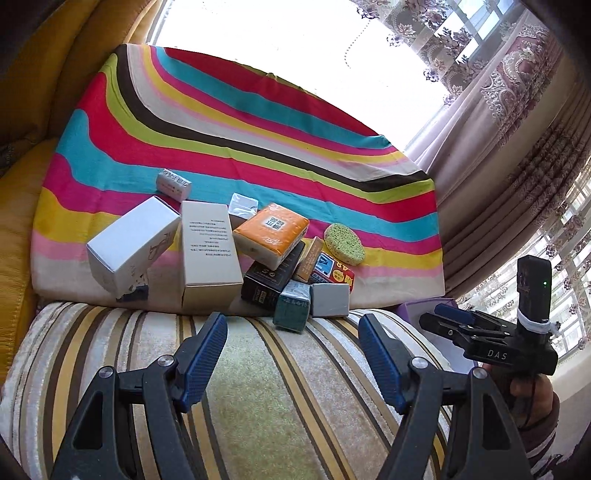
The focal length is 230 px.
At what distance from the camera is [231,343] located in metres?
0.15

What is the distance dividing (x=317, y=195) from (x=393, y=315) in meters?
0.27

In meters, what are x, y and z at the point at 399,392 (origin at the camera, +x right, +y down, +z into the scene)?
(0.037, 0.047, 0.062)

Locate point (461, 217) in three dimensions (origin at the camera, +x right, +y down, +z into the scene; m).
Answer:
(0.863, -0.192, 0.911)

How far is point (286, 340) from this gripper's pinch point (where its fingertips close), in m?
0.05

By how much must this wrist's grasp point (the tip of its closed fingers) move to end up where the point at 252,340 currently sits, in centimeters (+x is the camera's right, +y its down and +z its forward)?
(-2.9, 2.9, 3.1)

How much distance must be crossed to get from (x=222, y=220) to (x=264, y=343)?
11.9 cm

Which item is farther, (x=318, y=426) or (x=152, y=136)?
(x=152, y=136)

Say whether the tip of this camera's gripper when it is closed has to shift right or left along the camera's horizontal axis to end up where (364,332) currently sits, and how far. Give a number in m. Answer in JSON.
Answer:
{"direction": "right", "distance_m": 0.035}

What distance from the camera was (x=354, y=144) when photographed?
0.68 m

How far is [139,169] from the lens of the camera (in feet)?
0.83

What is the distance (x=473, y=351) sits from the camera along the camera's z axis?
135 millimetres

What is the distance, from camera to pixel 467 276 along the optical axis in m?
0.89

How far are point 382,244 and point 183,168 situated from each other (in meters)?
0.40

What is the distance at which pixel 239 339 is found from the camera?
15.8cm

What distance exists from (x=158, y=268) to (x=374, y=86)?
786 mm

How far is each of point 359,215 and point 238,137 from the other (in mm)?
315

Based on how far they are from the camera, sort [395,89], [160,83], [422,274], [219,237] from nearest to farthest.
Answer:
[219,237], [160,83], [422,274], [395,89]

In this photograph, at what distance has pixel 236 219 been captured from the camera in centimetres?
23.6

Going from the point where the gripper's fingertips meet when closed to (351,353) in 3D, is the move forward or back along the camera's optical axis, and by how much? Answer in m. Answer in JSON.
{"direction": "forward", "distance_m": 0.038}

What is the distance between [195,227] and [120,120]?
0.26 meters

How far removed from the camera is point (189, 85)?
1.302 ft

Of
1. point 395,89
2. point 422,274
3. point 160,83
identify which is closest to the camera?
point 160,83

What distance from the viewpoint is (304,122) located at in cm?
59.6

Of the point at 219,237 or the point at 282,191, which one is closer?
the point at 219,237

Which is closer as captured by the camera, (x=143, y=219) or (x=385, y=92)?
(x=143, y=219)

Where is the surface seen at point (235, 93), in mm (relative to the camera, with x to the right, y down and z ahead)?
(-149, -425, 477)
